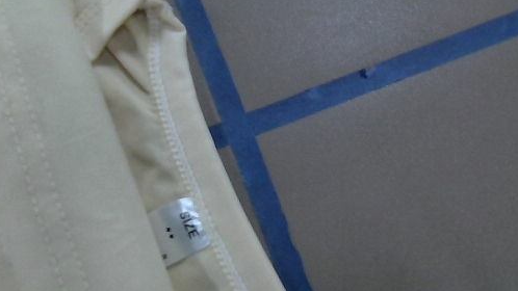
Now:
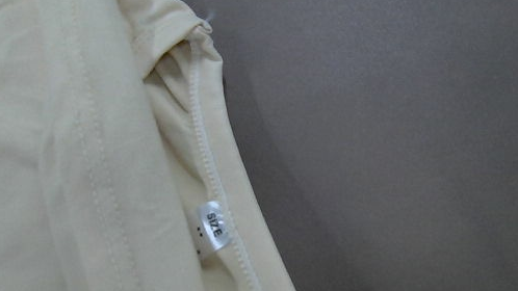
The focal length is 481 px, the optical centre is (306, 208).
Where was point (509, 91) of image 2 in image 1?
out of view
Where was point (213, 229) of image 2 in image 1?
moved
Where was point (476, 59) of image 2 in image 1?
out of view
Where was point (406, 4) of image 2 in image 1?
out of view
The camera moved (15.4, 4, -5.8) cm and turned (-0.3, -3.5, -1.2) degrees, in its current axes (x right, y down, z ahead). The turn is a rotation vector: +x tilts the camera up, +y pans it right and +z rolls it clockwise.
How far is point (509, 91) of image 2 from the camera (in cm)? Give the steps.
Same point in image 1: out of view, so can't triangulate
Estimated depth: about 21.0 cm
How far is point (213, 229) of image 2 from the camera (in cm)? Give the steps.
Same point in image 1: it moved, so can't triangulate
Estimated depth: about 18.8 cm
